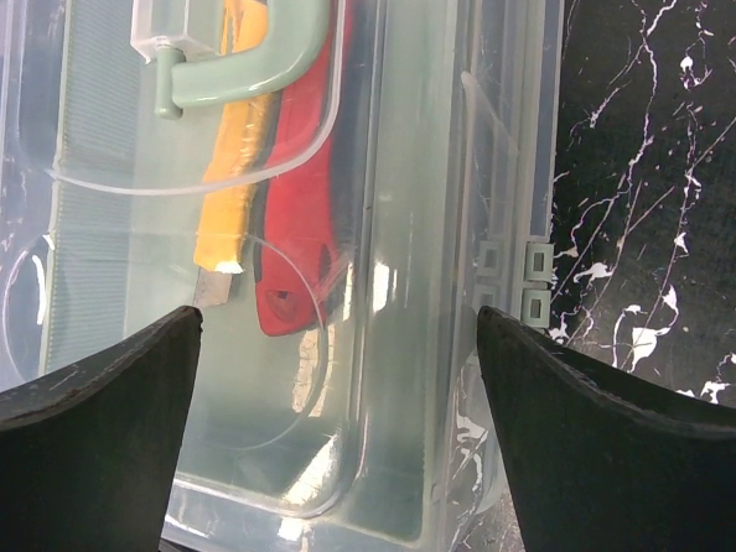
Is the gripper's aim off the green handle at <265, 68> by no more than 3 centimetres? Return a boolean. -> false
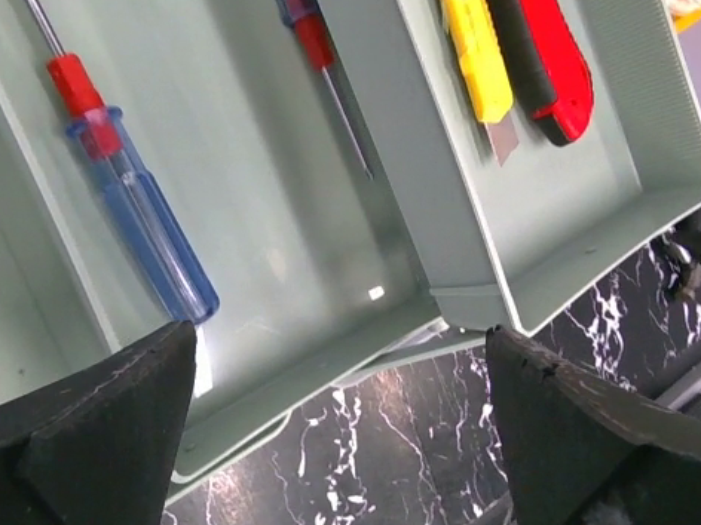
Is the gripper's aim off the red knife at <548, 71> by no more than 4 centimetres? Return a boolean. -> false
